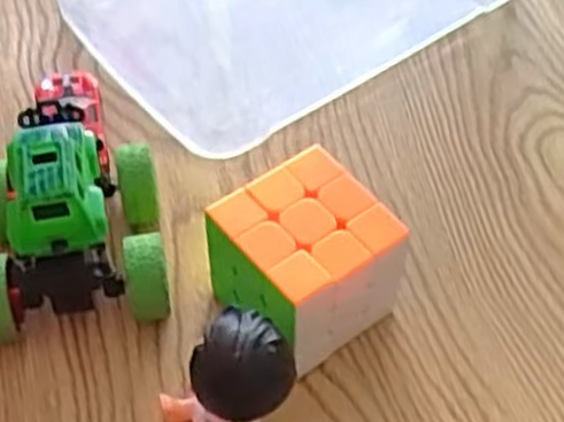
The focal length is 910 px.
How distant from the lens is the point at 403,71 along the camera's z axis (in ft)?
1.536

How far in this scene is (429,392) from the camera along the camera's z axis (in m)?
0.359

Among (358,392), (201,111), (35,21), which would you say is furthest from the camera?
(35,21)

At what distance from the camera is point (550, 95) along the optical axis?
1.519ft

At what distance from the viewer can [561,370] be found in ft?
1.201

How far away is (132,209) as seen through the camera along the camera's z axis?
15.54 inches

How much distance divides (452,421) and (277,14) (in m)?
0.234

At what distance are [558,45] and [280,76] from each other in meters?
0.153

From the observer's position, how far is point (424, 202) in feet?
1.385

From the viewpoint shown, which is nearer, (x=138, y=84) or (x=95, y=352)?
(x=95, y=352)

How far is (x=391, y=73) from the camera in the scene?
0.466 metres

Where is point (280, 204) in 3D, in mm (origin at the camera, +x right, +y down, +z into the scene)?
(0, -2, 344)

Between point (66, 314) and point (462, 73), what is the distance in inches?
9.35

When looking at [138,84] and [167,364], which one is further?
[138,84]

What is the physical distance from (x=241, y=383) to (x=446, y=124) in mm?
205

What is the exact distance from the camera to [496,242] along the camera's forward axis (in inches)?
16.00

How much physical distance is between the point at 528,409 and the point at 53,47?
0.971ft

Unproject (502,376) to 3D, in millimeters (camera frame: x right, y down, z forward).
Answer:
(89, 67, 364)

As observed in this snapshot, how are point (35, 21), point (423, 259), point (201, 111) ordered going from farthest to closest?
point (35, 21), point (201, 111), point (423, 259)

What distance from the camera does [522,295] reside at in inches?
15.31

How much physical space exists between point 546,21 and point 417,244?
6.87 inches

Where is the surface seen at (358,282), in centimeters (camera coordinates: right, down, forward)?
(2.9, 2.7, 33.8)
